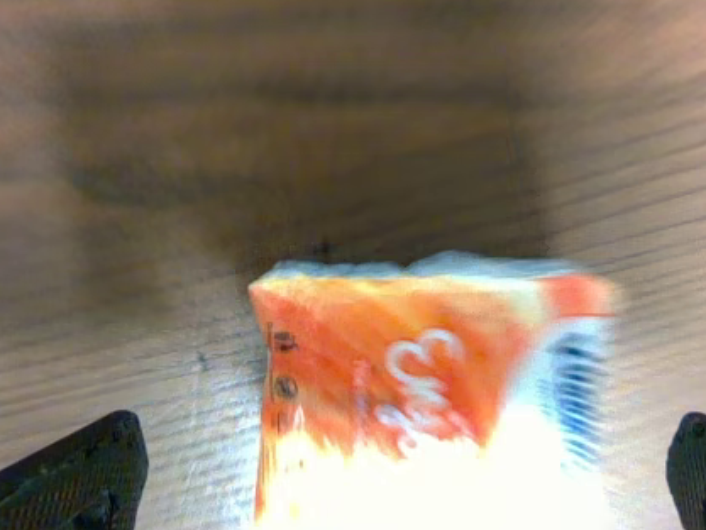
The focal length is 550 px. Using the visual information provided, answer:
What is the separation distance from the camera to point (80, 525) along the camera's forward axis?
0.290 feet

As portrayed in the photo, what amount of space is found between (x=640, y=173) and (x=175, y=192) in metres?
0.098

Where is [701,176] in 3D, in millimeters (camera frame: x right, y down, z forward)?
(78, -20, 115)

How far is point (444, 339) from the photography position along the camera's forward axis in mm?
89

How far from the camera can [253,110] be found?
110mm

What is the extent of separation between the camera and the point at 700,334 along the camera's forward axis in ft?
0.401

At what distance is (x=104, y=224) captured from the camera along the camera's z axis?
0.113m

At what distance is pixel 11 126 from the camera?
109 millimetres

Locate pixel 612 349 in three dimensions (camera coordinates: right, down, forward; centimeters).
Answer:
(6.0, 2.0, 12.2)

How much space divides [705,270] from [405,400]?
0.265ft

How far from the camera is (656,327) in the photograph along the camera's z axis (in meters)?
0.122

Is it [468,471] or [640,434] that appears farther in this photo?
[640,434]

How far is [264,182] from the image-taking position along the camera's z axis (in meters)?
0.112

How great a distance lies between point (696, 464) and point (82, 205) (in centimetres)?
12.0

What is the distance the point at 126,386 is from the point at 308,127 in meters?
0.066

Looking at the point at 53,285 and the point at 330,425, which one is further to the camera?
the point at 53,285

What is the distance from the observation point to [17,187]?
111mm

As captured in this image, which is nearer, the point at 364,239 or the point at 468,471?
the point at 468,471

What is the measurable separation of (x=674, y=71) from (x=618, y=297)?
5.0cm

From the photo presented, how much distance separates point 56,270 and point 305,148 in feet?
0.181

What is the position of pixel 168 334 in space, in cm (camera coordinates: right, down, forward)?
(-3.8, 1.4, 11.8)
